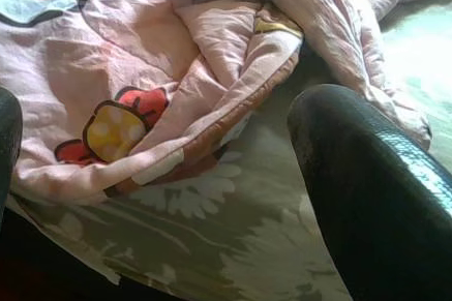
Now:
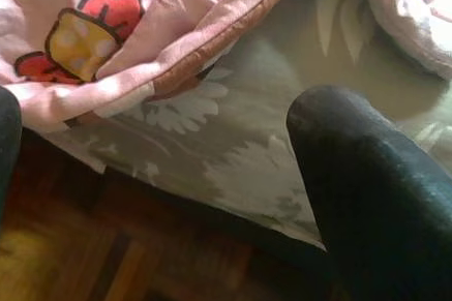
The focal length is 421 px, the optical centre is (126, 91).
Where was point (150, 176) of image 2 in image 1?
[166, 284]
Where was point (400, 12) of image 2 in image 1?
[369, 98]
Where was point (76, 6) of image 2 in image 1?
[113, 99]
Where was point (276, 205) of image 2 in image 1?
[297, 297]
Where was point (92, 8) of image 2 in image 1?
[127, 99]
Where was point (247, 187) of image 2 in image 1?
[265, 281]
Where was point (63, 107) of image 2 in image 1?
[103, 176]
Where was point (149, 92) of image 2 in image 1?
[179, 158]
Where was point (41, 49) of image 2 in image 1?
[80, 137]
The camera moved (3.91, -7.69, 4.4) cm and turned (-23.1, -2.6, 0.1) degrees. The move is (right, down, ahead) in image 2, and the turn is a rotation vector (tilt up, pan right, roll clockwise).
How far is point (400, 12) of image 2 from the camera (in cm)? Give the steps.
Match in image 1: (369, 98)
Lens distortion: small
Corrected for the turn = (369, 98) rotated by (23.1, 2.6, -0.1) degrees = (416, -83)
Shift in y = -83 - 12 = -95 px
Pixels from centre = -83 - 91 = -174 px
Depth = (focal length * move down - pixels from centre * move ahead) / shift = (421 * (-7.69) - (-174) * 4.4) / (-95) = (-3237.49 - (-765.6)) / (-95) = -2471.89 / (-95) = 26.0 cm
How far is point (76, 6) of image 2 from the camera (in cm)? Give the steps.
Match in image 1: (113, 99)
Lens distortion: small
Corrected for the turn = (113, 99) rotated by (23.1, 2.6, -0.1) degrees = (132, -79)
Shift in y = -79 - 6 = -85 px
Pixels from centre = -79 - 91 = -170 px
Depth = (focal length * move down - pixels from centre * move ahead) / shift = (421 * (-7.69) - (-170) * 4.4) / (-85) = (-3237.49 - (-748)) / (-85) = -2489.49 / (-85) = 29.3 cm
